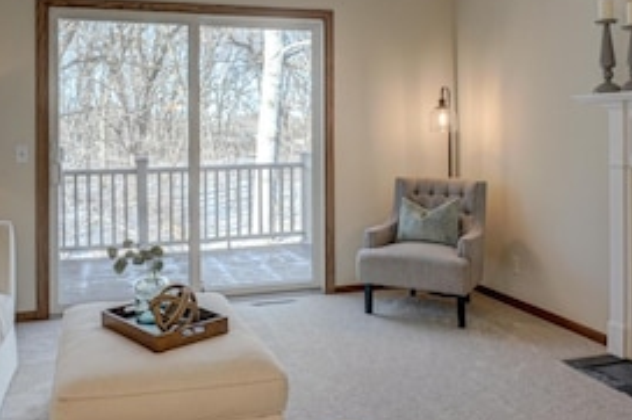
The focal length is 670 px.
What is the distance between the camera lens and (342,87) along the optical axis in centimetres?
495

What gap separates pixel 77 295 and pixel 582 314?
332 cm

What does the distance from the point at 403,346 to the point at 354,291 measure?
1281 mm

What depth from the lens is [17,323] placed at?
4.34 m

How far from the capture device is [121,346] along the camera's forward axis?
2.38 meters

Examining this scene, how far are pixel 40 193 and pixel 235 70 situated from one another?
5.25 ft

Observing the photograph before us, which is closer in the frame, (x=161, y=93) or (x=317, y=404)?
(x=317, y=404)

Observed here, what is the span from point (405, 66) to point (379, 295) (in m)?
1.76

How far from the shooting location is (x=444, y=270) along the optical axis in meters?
4.19

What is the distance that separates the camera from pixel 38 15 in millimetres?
4196

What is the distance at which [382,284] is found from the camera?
4460mm

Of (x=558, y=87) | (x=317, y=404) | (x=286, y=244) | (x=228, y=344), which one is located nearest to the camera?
(x=228, y=344)

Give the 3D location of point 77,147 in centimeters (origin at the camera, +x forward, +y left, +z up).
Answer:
(458, 166, 45)

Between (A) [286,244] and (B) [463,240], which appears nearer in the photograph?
(B) [463,240]

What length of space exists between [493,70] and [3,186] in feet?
11.3

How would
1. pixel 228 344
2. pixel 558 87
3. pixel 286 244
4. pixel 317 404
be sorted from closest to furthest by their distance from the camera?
pixel 228 344 < pixel 317 404 < pixel 558 87 < pixel 286 244

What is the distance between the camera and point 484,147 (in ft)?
16.2

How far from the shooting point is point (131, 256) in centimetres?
263

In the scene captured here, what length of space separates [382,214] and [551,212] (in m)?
1.34

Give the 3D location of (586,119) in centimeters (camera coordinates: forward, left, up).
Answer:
(390, -160, 55)

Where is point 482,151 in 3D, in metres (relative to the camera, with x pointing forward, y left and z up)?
(4.99, -1.24, 0.46)

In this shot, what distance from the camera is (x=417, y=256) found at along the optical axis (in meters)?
4.29
